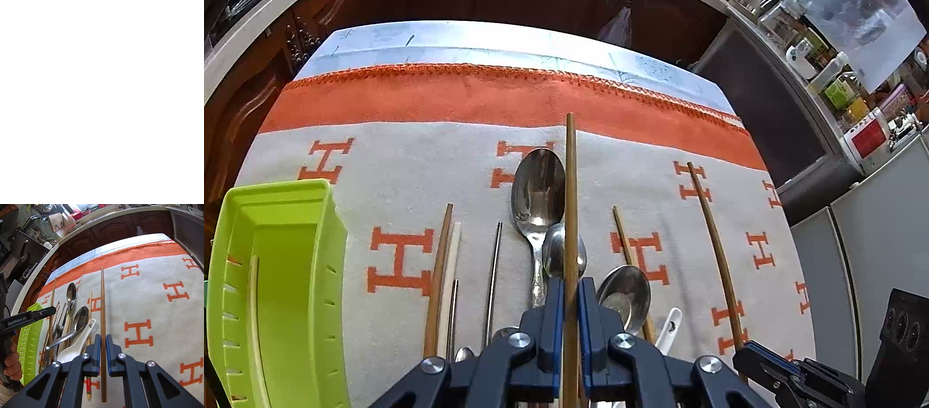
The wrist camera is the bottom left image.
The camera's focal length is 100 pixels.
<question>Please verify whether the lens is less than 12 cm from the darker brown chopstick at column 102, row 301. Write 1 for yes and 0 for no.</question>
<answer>0</answer>
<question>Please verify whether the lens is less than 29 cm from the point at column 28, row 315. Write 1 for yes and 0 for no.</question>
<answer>1</answer>
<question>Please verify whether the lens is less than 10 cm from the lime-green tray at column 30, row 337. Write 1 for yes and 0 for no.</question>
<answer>0</answer>
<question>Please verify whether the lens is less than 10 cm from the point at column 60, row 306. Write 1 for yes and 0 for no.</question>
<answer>0</answer>
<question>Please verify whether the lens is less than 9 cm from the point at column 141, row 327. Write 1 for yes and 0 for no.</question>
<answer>0</answer>
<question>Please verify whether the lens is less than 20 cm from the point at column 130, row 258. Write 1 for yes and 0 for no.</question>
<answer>0</answer>
